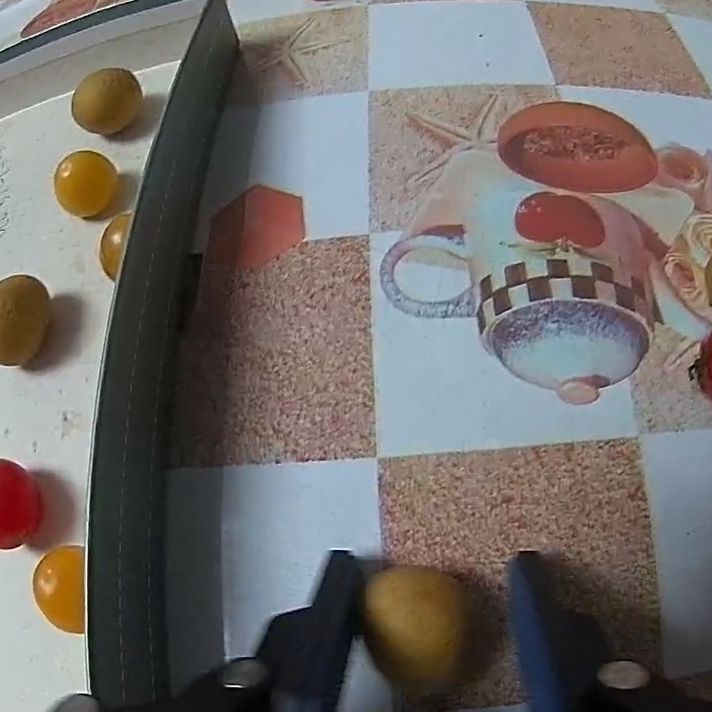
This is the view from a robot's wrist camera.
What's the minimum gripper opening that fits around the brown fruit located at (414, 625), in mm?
20 mm
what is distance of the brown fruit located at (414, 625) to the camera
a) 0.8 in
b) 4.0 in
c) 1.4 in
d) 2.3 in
b
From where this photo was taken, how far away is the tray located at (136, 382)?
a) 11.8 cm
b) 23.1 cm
a
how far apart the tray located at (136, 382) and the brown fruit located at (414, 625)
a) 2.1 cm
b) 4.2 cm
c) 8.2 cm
c
